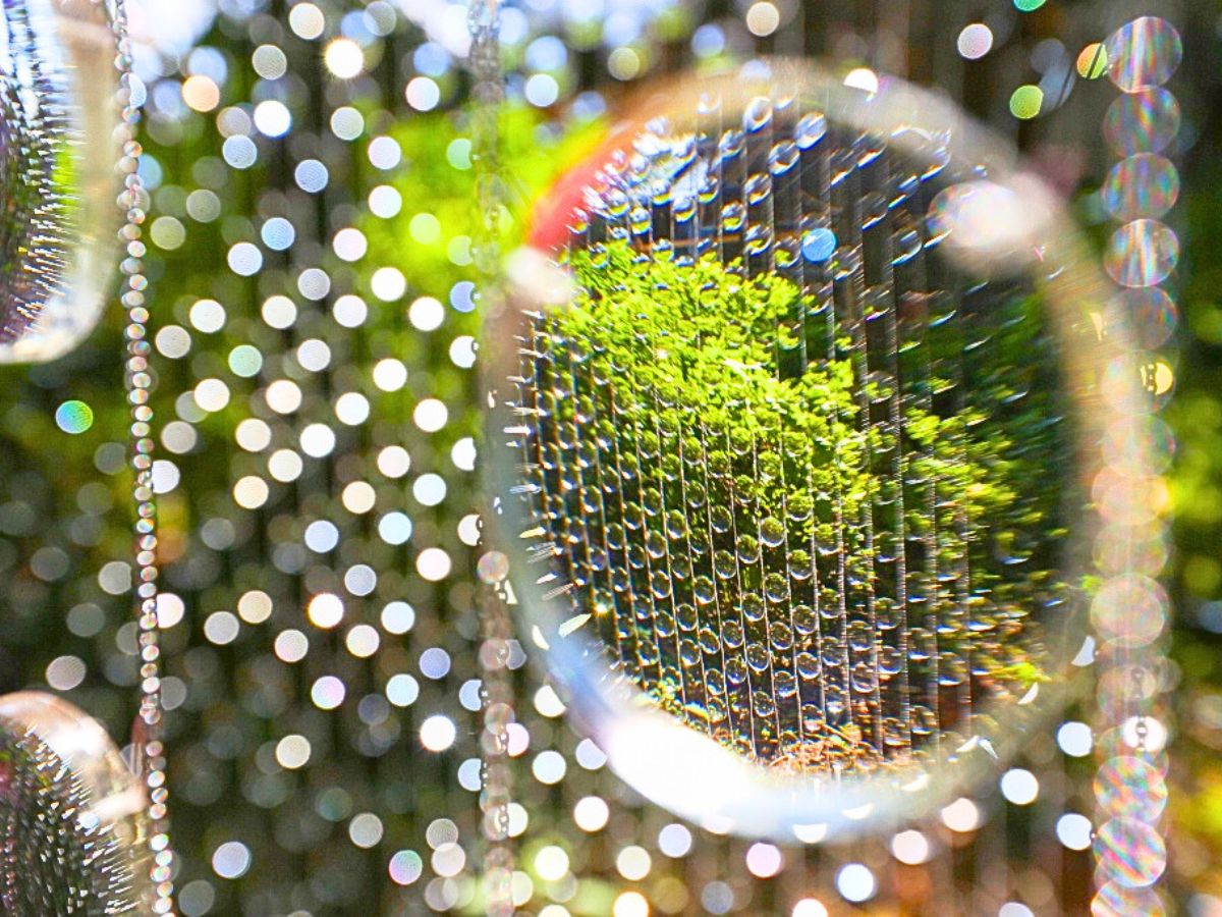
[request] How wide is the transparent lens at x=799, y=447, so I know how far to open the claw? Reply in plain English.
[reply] The physical width of the transparent lens at x=799, y=447 comes out to 5.0 cm.
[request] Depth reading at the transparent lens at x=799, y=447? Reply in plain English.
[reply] From the lens, the transparent lens at x=799, y=447 is about 8.1 cm away.
